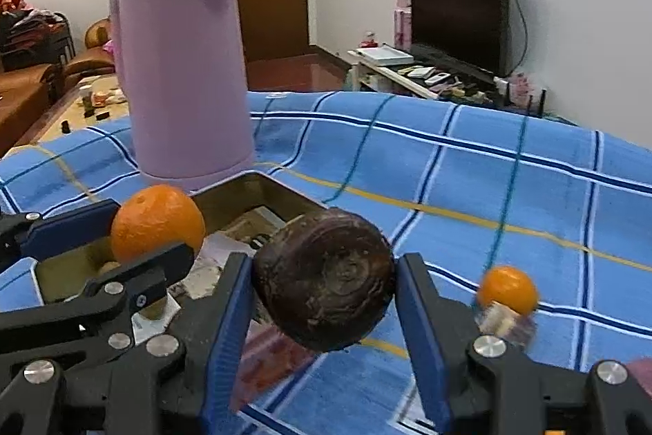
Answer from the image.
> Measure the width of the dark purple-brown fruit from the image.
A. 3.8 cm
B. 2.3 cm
A.
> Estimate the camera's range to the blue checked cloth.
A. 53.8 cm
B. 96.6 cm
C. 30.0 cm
C.
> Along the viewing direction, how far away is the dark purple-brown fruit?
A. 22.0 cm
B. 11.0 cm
B.
